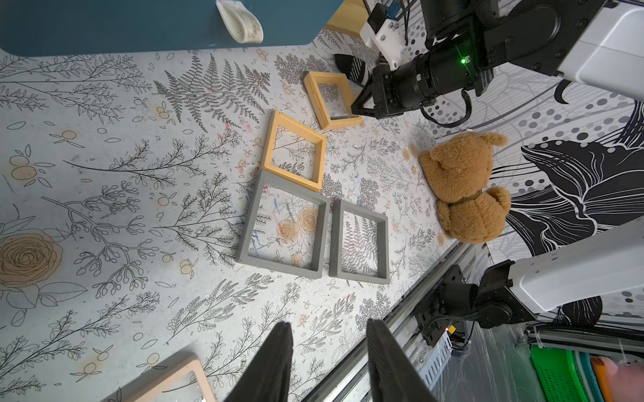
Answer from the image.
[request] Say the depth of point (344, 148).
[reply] 17 inches.
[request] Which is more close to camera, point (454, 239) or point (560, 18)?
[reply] Point (560, 18).
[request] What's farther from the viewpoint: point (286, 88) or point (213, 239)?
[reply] Point (286, 88).
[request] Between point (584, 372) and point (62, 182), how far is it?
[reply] 45 inches.
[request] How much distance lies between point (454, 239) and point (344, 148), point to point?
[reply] 15 inches.
